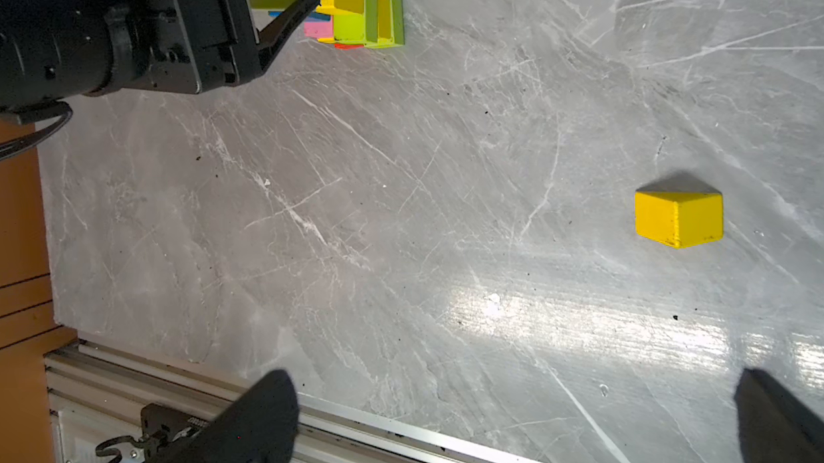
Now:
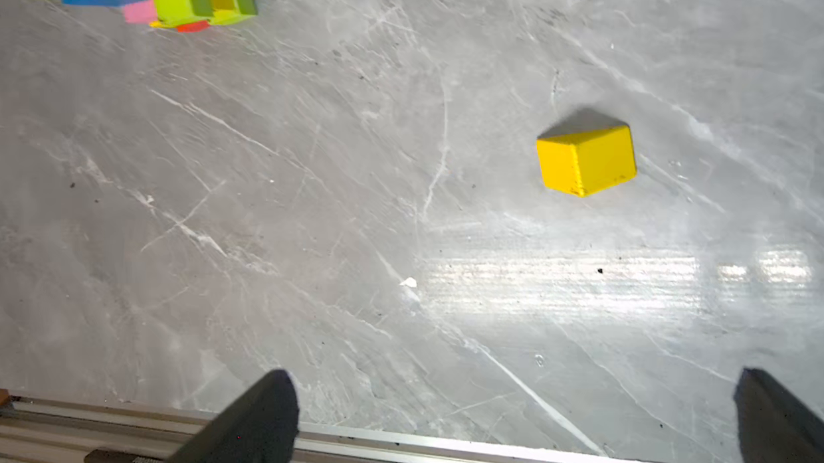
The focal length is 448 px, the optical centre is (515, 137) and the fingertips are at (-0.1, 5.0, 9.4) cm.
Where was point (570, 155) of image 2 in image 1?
[670, 210]
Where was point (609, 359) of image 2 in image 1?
[670, 401]
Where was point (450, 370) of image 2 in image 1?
[516, 385]
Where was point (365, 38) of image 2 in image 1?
[496, 81]
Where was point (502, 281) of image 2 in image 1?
[580, 311]
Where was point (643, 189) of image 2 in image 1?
[726, 251]
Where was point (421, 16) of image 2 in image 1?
[550, 71]
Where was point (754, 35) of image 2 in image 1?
out of view
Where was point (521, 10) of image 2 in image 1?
[640, 81]
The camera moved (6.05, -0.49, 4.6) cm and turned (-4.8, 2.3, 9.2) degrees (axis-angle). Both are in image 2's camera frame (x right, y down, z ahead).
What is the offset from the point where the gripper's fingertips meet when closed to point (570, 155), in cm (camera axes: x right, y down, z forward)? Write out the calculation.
Same point in image 1: (670, 210)
Lens distortion: small
Corrected for the turn = (670, 210) rotated by (4.8, -2.3, -9.2) degrees = (656, 148)
Parallax in x = 656 - 570 = 86 px
Pixels from centre = 656 - 515 = 141 px
Depth = (focal length * move right - pixels from centre * move ahead) / parallax = (448 * 6.05 - 141 * 4.6) / 86 = (2710.4 - 648.6) / 86 = 2061.8 / 86 = 24.0 cm
Right of the camera = (x - centre x) * depth / focal length = (570 - 515) * 24.0 / 448 = 2.9 cm
Down from the camera = (y - centre y) * depth / focal length = (155 - 137) * 24.0 / 448 = 1.0 cm
Offset = (right, down, depth) - fingertips = (2.9, 1.0, 24.0) - (-0.1, 5.0, 9.4) = (3.0, -4.0, 14.6) cm
Would the fingertips close on that exact spot? no
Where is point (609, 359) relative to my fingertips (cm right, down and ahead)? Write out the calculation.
Same point in image 1: (670, 401)
Lens distortion: small
Corrected for the turn = (670, 401) rotated by (4.8, -2.3, -9.2) degrees = (679, 325)
Parallax in x = 679 - 609 = 70 px
Pixels from centre = 679 - 515 = 164 px
Depth = (focal length * move right - pixels from centre * move ahead) / parallax = (448 * 6.05 - 164 * 4.6) / 70 = (2710.4 - 754.4) / 70 = 1956 / 70 = 27.9 cm
Right of the camera ≈ 5.9 cm
Down from the camera ≈ 13.0 cm
Offset = (right, down, depth) - fingertips = (5.9, 13.0, 27.9) - (-0.1, 5.0, 9.4) = (6.0, 8.0, 18.5) cm
Would the fingertips close on that exact spot? no
